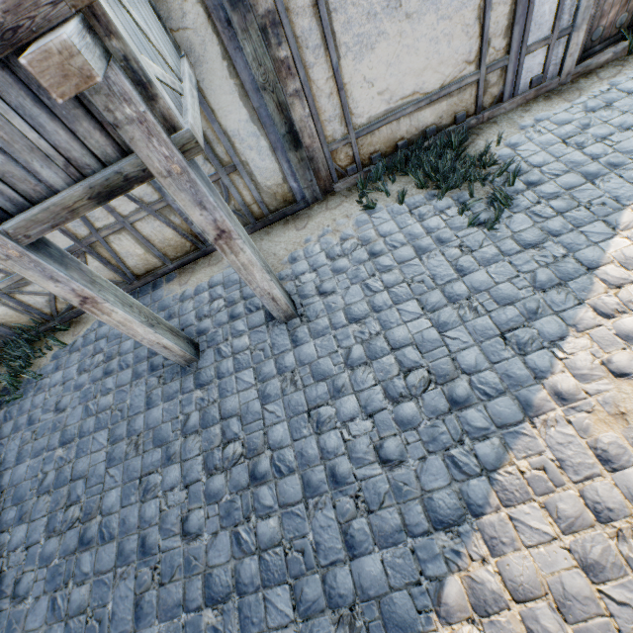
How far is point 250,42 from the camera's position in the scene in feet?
10.4

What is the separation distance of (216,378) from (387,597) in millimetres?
2615

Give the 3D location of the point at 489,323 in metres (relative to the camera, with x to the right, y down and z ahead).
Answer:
(1.67, 0.07, 3.07)

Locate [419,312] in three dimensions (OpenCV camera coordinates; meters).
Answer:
(1.10, -0.05, 3.37)

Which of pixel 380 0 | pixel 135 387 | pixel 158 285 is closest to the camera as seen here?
pixel 380 0

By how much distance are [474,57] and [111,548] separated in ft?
22.4

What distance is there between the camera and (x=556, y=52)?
4.10 metres

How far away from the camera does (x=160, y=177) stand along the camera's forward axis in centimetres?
218

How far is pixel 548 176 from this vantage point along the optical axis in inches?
146

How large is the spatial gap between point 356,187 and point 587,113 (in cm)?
300

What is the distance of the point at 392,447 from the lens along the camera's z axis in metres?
2.79

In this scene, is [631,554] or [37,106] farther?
[631,554]

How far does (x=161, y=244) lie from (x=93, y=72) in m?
3.51

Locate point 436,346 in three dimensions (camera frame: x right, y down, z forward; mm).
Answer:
(1185, 297, 3121)

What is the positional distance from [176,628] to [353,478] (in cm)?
190

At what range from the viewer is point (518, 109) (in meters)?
4.45

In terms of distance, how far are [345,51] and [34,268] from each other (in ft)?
12.2

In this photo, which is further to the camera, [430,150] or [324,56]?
[430,150]

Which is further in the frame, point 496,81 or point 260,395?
point 496,81

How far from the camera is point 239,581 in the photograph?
265 centimetres

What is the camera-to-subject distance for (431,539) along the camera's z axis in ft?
7.84

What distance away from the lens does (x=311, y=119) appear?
3943mm

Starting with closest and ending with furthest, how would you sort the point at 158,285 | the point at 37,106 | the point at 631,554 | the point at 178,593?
the point at 37,106 → the point at 631,554 → the point at 178,593 → the point at 158,285
